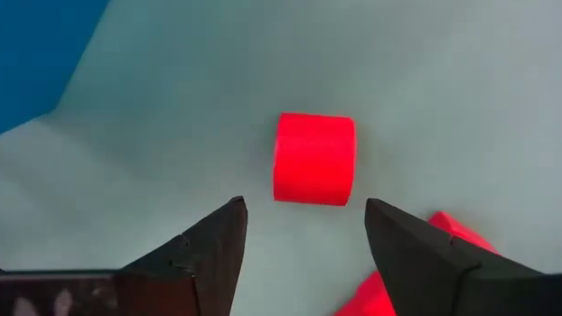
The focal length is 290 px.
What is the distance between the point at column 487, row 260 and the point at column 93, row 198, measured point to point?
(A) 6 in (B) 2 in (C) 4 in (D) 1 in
(A) 6 in
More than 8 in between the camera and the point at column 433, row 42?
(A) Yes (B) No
(B) No
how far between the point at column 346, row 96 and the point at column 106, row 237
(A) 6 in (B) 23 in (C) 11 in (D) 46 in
(A) 6 in
